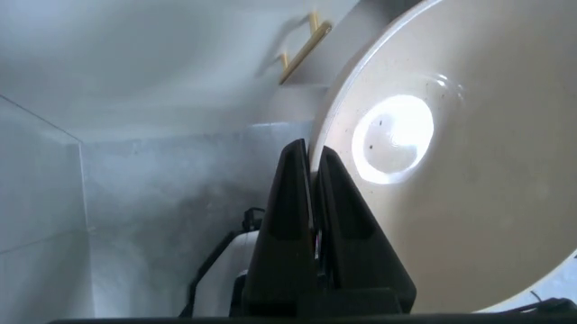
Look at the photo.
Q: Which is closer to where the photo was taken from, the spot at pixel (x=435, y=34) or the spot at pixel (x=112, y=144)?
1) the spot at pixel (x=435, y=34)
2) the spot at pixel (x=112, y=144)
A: 1
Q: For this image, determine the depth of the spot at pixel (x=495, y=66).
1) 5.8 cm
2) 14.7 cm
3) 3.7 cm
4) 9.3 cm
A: 2
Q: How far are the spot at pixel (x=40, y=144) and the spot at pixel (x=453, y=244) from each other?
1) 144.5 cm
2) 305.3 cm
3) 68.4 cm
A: 3
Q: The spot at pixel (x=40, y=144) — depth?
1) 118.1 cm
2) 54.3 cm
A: 2
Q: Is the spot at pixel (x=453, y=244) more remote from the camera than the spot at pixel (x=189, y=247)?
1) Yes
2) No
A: 2
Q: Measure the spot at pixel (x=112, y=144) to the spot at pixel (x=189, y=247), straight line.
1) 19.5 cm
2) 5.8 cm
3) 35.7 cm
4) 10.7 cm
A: 3
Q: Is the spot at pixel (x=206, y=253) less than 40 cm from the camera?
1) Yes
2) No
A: 2
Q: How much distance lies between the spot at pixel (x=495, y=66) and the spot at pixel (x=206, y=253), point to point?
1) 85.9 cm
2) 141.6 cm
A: 1
